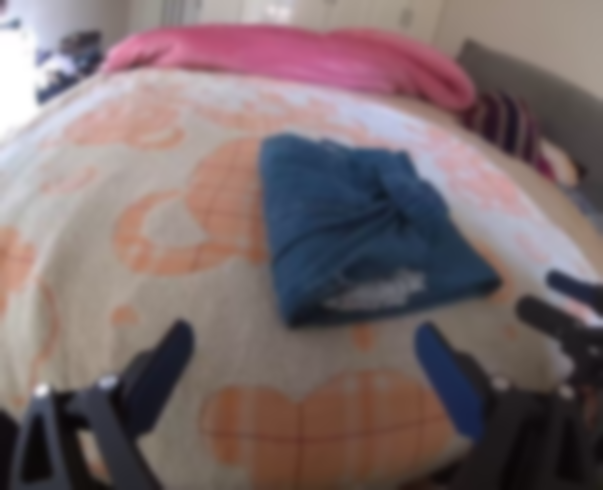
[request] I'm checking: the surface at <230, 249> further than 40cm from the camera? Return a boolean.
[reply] false
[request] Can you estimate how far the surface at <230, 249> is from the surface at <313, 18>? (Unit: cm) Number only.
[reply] 277.4
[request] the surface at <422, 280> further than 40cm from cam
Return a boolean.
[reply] false
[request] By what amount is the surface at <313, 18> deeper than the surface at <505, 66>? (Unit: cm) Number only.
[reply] 76.0
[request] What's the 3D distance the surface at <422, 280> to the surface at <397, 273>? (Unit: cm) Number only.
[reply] 1.9
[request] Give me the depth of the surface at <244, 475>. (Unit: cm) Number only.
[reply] 10.2
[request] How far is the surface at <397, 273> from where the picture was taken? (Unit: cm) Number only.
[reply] 17.2
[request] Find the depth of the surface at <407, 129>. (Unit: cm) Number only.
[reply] 54.6
